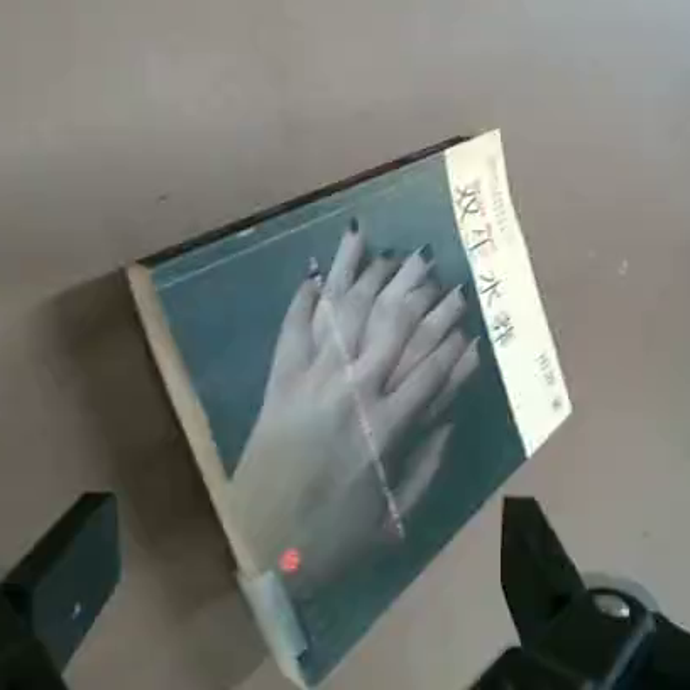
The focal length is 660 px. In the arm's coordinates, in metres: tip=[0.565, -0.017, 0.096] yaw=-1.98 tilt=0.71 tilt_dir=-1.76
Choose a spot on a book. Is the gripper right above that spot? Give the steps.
Book: at (354, 347)
Where the gripper would land: (148, 439)
Error right in the image ≈ 0.073 m
Error up in the image ≈ 0.031 m
Image right, in the arm's axes = (cos(yaw), sin(yaw)) = (cos(-1.98), sin(-1.98)) = (-0.398, -0.917)
Image up, in the arm's axes = (-sin(yaw), cos(yaw)) = (0.917, -0.398)
Move = error right * image right + error up * image up = 0.073 * (-0.398, -0.917) + 0.031 * (0.917, -0.398) = (-0.001, -0.079) m
Goal = tip + move = (0.565, -0.017) + (-0.001, -0.079) = (0.564, -0.096) m
Length of the move = sqrt((-0.001)^2 + (-0.079)^2) = 0.079 m
Lined up (within 0.02 m)? 0.079 >= 0.02, so no
